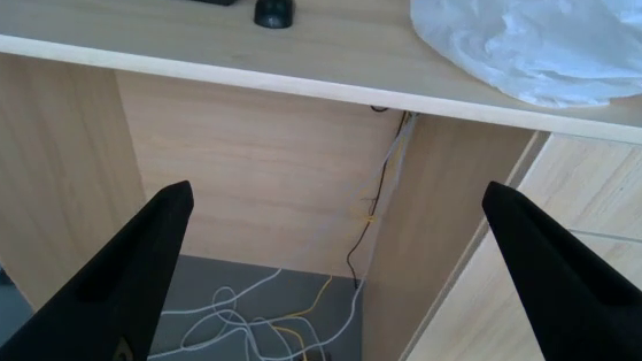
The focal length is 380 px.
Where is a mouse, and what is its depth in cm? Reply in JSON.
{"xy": [281, 18], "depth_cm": 44.1}
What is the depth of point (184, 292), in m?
1.220
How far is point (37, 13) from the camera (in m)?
0.408
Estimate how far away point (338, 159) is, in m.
0.982
